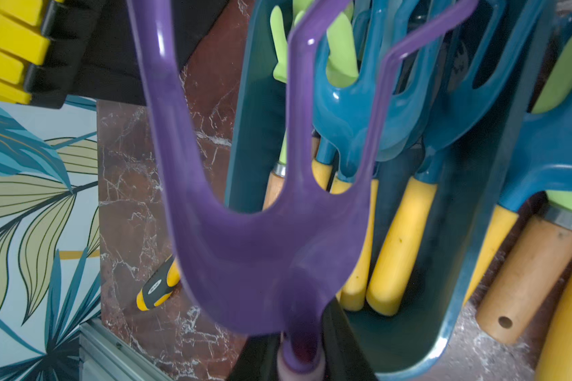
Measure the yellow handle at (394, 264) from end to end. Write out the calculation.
True size ≈ 9.8 cm
Edges: (378, 312), (423, 182)
Apparent size = √((423 − 378)² + (312 − 182)²) = 138 px
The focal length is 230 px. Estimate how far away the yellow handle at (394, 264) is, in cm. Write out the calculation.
Distance from the camera = focal length × true size ÷ apparent size = 230 × 9.8 ÷ 138 = 16.3 cm
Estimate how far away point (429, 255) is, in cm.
16.6
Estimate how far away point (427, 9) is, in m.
0.134
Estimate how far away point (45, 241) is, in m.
0.415
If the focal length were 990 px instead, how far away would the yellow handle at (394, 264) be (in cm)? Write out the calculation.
Distance from the camera = focal length × true size ÷ apparent size = 990 × 9.8 ÷ 138 = 70.3 cm
